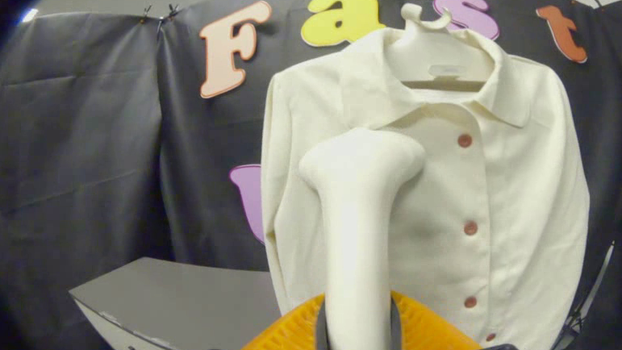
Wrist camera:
The button near column 465, row 141 is at a depth of 9 inches.
Relative to the camera, the spot at column 374, row 124 sits at a depth of 9 inches.
The estimated depth of the spot at column 288, row 16 from the camera is 25 inches.
Taking depth into account, the spot at column 427, row 35 and the button near column 465, row 141 are 6 inches apart.
